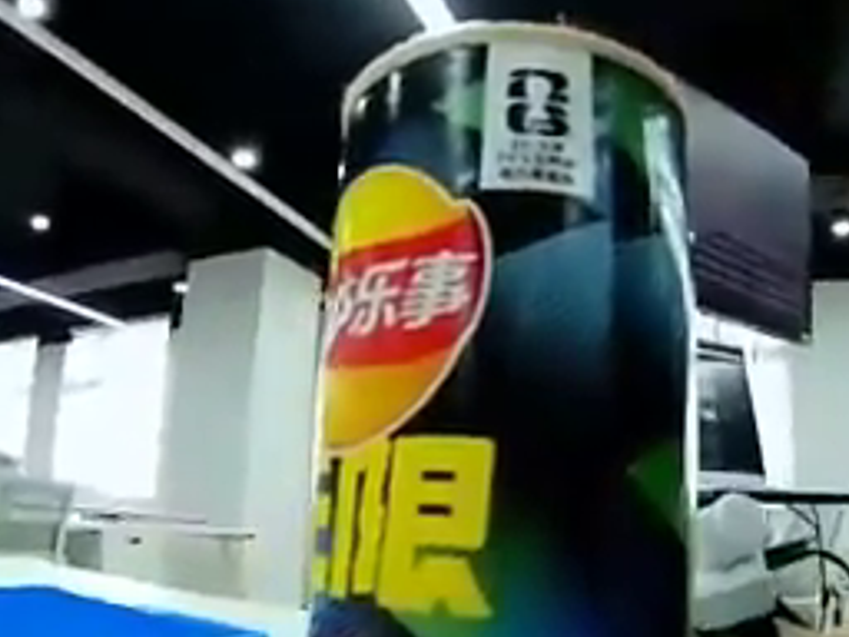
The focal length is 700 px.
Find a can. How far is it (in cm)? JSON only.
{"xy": [505, 472], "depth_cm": 9.0}
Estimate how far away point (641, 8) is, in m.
2.521
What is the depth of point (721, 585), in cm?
37.5
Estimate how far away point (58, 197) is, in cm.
384.0
